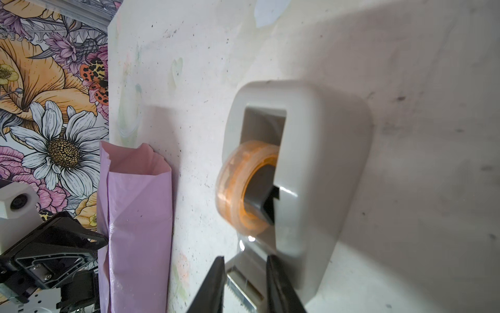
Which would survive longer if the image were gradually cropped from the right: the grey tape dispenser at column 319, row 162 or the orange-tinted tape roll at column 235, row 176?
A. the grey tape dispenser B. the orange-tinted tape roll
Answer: B
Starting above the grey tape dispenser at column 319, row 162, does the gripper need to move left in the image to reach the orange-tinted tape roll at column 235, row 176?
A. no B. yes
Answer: B
